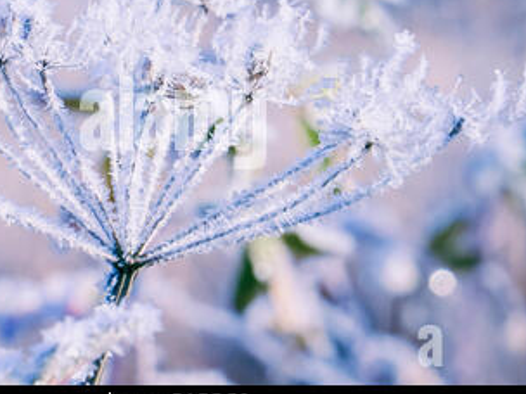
> For this image, determine the depth of the plant stem seen at (115, 298). A rough figure will do. Tell me briefly.
Roughly 5 inches.
